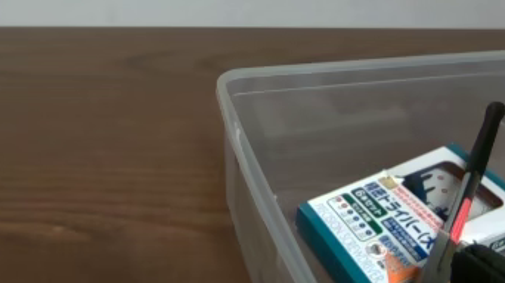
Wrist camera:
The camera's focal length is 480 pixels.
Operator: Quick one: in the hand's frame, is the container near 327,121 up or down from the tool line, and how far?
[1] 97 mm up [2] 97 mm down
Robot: 2
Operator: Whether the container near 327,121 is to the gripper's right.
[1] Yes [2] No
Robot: 1
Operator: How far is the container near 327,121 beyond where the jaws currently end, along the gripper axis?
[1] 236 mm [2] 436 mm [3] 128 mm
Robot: 1
